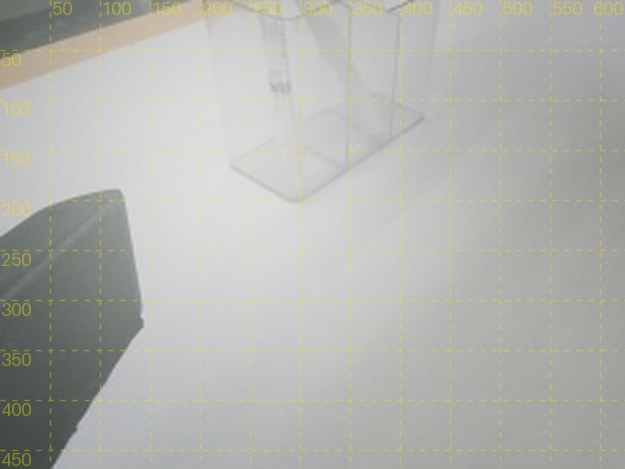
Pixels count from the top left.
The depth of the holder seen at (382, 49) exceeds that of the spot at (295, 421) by 8.9 cm.
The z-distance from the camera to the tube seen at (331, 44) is 26.5 cm.
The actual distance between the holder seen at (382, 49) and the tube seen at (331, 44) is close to 4.6 cm.
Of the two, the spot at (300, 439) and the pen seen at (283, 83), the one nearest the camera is the spot at (300, 439).
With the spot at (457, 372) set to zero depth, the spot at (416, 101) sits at 13.2 cm.
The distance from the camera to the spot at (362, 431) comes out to 20.4 cm.
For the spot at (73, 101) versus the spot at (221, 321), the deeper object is the spot at (73, 101).
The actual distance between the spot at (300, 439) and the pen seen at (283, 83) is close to 15.6 cm.
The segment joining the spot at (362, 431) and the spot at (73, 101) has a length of 31.6 cm.
